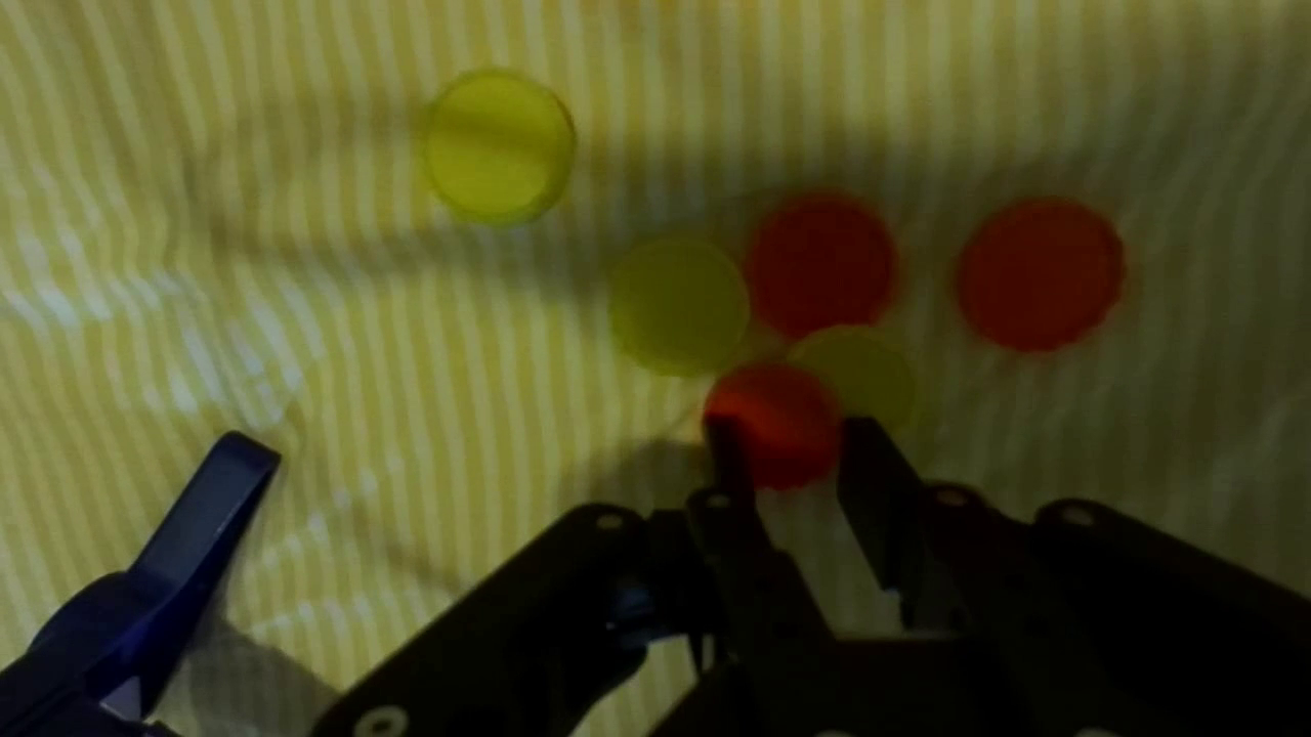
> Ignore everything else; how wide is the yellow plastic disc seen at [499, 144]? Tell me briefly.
About 0.031 m, judging by the image.
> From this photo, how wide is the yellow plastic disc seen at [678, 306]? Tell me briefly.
About 0.031 m.
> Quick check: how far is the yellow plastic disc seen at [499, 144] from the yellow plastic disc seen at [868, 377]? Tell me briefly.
Straight line: 0.093 m.
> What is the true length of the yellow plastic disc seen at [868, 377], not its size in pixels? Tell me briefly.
Maybe 0.028 m.
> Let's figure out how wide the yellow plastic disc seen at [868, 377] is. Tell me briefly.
Maybe 0.016 m.
